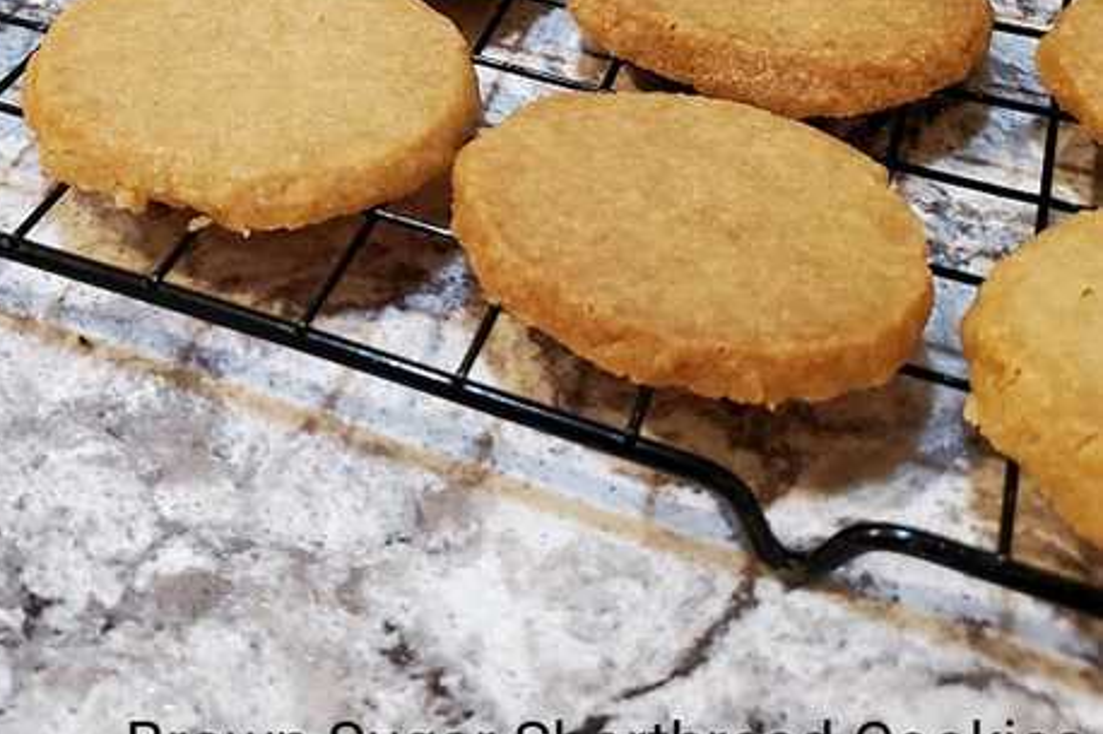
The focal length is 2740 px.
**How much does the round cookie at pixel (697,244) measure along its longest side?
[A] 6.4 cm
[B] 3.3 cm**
A

